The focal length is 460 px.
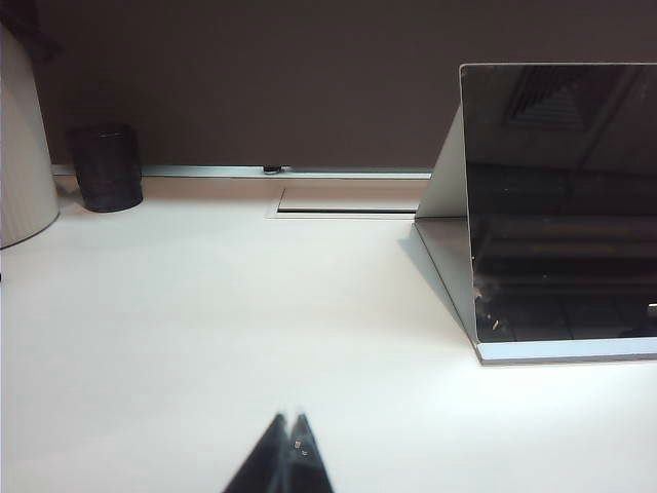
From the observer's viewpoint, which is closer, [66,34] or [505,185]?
[505,185]

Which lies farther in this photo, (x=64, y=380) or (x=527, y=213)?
(x=527, y=213)

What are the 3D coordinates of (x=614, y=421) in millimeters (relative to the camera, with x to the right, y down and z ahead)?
(178, 111, 300)

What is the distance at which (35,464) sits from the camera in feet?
0.886

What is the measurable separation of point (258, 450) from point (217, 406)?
0.157 feet

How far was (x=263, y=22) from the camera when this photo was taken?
601mm

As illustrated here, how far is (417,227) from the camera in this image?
0.559 m

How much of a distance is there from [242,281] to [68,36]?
440 millimetres

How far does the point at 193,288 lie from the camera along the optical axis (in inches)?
17.30

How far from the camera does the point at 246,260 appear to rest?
487 mm

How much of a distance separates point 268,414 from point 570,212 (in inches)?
11.02

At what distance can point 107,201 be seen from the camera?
0.591 meters

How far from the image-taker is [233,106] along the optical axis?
659mm

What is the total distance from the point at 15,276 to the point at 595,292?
525 mm

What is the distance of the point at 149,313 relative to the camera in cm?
40.3

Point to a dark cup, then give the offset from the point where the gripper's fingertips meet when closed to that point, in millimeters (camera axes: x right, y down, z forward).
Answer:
[105,166], offset (-275, -137, 479)

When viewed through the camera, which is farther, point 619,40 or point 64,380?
point 619,40

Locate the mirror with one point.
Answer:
(559, 200)

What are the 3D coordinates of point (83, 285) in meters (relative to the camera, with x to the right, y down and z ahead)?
(-0.240, 0.035, 0.444)
